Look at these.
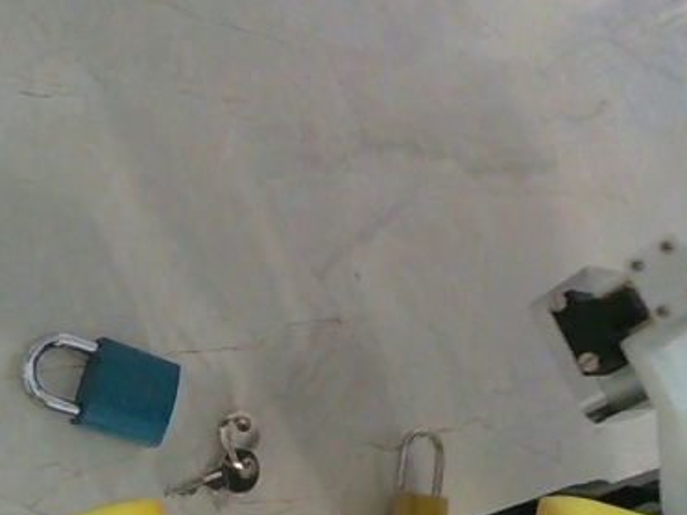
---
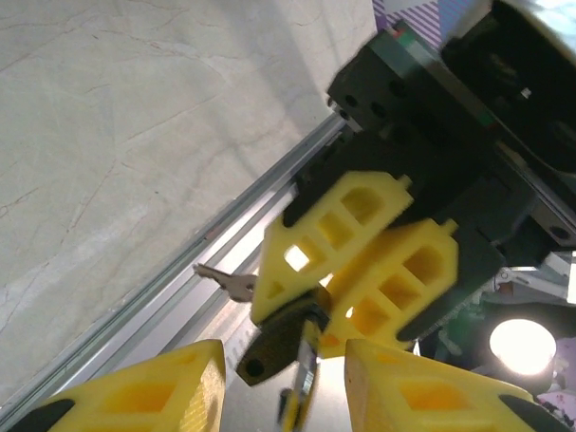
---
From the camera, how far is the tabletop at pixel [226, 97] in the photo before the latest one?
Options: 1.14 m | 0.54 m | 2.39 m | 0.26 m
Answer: 0.26 m
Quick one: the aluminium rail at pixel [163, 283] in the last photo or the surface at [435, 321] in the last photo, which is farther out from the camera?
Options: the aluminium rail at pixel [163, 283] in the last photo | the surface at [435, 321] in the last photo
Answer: the aluminium rail at pixel [163, 283] in the last photo
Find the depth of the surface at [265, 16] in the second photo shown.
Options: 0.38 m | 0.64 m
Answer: 0.38 m
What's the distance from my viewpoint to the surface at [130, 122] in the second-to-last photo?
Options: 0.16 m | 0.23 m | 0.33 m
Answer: 0.23 m
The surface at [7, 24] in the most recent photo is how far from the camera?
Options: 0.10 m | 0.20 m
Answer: 0.20 m
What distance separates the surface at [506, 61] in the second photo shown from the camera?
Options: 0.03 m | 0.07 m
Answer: 0.07 m
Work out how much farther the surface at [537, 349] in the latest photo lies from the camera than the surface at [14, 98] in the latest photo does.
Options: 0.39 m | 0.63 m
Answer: 0.63 m
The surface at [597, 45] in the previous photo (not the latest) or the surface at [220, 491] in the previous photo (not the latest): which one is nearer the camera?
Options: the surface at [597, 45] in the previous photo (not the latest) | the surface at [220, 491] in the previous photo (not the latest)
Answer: the surface at [220, 491] in the previous photo (not the latest)
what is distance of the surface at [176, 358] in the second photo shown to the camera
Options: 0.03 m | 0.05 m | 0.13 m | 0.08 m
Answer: 0.08 m
